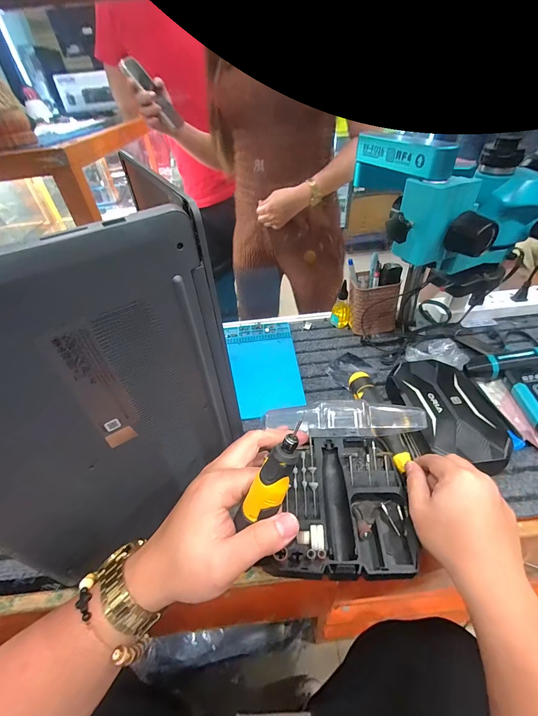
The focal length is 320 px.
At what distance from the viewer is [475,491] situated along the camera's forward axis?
12.16 inches

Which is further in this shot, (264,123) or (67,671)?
(264,123)

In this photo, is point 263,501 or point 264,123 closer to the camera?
point 263,501

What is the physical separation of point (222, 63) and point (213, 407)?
806mm

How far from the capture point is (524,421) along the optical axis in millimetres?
457

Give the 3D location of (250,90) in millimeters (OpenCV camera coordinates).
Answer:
(-43, -620, 738)

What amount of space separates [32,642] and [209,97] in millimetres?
979

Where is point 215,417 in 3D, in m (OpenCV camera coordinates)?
(-0.054, 0.061, 0.326)

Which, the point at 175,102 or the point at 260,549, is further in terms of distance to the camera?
the point at 175,102

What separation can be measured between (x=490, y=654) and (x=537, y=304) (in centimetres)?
63.5

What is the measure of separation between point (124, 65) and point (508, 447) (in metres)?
0.982

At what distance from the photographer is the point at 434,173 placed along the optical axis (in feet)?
1.281

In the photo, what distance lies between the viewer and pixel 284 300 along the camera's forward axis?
1.166 meters

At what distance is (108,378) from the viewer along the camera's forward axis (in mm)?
233

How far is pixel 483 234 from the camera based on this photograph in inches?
15.75

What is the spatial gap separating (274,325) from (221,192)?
81.2cm

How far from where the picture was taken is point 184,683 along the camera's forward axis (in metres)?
0.756

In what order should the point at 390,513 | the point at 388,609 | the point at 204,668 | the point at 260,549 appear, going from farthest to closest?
1. the point at 204,668
2. the point at 388,609
3. the point at 390,513
4. the point at 260,549

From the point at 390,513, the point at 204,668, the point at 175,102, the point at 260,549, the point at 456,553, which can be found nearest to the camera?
the point at 260,549

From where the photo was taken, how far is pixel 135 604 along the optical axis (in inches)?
9.47

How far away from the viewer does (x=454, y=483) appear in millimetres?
319

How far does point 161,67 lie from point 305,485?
2015mm

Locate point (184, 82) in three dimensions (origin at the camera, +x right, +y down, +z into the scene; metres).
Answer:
(-0.436, -1.433, 1.655)
